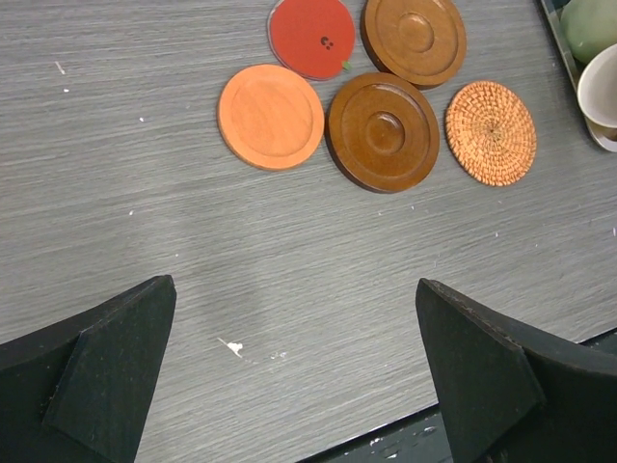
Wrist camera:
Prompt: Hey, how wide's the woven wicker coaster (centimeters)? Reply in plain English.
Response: The width of the woven wicker coaster is 10.6 centimeters.

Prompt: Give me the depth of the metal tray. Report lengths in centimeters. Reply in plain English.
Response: The metal tray lies at roughly 45.8 centimeters from the camera.

